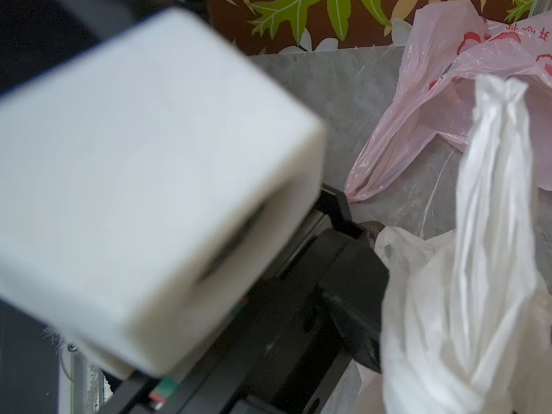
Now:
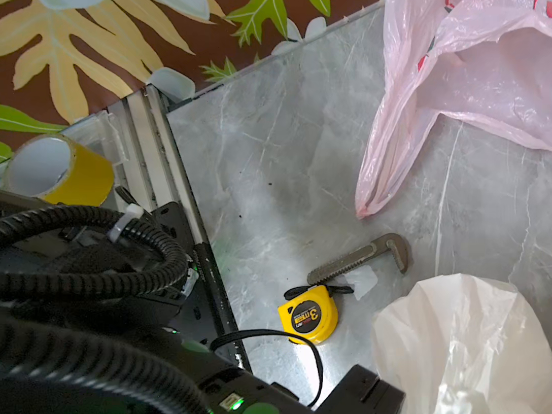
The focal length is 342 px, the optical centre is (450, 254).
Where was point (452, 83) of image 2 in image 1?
[450, 115]
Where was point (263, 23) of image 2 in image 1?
[281, 23]
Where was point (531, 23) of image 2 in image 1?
[535, 71]
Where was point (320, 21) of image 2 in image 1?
[333, 42]
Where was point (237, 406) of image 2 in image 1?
moved
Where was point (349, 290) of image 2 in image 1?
hidden
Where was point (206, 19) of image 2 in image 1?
out of view
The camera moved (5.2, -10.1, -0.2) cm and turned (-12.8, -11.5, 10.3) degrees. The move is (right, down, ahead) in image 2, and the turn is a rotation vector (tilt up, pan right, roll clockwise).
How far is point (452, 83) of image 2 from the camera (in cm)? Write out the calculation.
In image 1: (450, 115)
Lens distortion: small, but non-square pixels can throw off triangulation
Estimated depth ≈ 47.6 cm
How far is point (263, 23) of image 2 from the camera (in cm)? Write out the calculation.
In image 1: (281, 23)
Lens distortion: small, but non-square pixels can throw off triangulation
Estimated depth ≈ 53.6 cm
